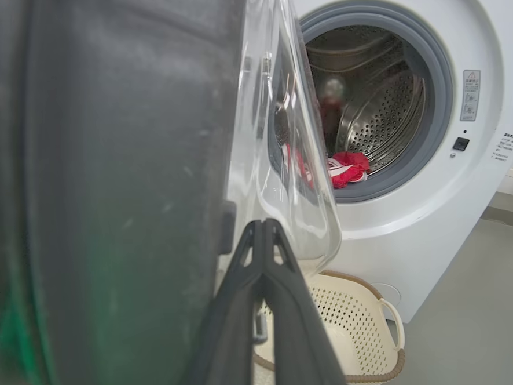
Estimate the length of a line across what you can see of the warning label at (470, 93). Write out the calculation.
Real span ≈ 7.4 cm
Edge pixels: (468, 120), (472, 70)
Span in the image = sqrt((472 - 468)^2 + (120 - 70)^2) = 50 px
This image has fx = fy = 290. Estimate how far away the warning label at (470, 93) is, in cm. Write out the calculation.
Depth = focal length * real span / span in the image = 290 * 7.4 / 50 = 42.9 cm
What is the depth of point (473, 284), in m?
0.820
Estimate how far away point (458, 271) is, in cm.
85.5
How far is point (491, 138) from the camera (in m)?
0.432
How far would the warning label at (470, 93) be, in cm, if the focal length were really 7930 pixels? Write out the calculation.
Depth = focal length * real span / span in the image = 7930 * 7.4 / 50 = 1173.6 cm
